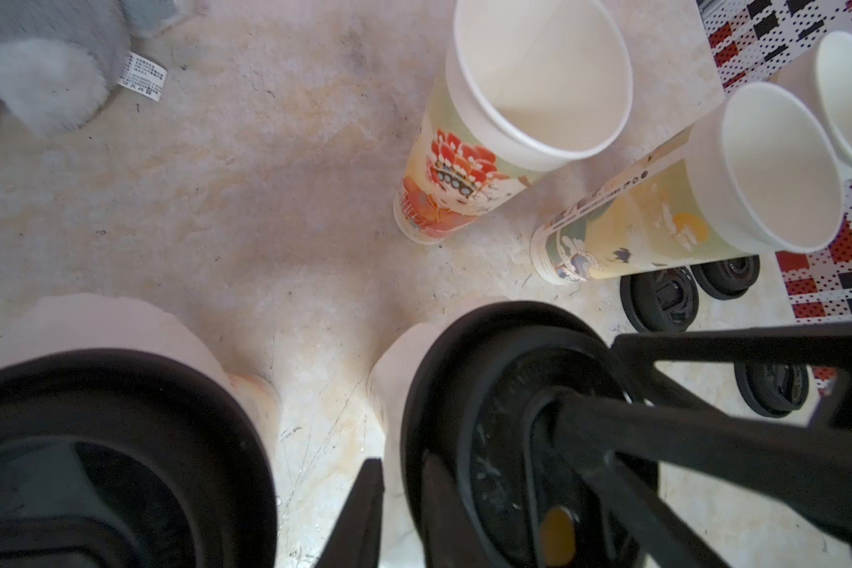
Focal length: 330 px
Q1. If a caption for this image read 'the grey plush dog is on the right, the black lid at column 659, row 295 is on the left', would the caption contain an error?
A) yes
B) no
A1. A

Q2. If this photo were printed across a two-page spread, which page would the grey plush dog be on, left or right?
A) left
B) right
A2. A

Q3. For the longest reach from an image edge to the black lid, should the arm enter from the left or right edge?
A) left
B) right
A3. A

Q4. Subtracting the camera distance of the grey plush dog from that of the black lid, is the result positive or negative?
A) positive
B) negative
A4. A

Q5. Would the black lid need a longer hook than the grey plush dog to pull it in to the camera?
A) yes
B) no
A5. A

